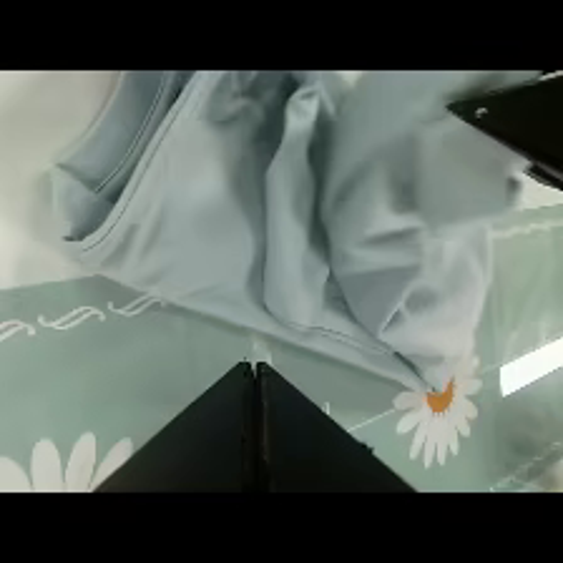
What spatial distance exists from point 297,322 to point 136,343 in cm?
9.9

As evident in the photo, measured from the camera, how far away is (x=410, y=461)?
1.514 feet

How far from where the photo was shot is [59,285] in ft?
0.933

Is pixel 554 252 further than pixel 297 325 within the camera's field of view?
Yes

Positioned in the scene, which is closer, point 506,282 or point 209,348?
point 209,348

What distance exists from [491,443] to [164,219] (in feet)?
1.251

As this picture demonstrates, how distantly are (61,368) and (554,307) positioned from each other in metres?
0.506

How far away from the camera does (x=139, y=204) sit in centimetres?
30.4

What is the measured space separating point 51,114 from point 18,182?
0.036 m

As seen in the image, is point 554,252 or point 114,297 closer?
point 114,297

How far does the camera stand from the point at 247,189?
13.27 inches

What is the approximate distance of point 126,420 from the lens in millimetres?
307

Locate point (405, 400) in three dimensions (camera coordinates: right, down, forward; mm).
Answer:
(109, 83, 457)

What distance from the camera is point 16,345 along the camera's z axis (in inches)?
10.71

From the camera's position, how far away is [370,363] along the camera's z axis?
412 millimetres

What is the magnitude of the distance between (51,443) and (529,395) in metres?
0.465

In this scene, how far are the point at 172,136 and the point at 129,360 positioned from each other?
0.117 meters

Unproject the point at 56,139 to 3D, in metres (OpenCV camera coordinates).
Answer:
(-0.096, -0.071, 0.283)

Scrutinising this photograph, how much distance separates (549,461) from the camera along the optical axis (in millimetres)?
609

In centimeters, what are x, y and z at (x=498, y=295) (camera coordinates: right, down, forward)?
(21.3, 0.4, 54.3)

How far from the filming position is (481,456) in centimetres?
52.6
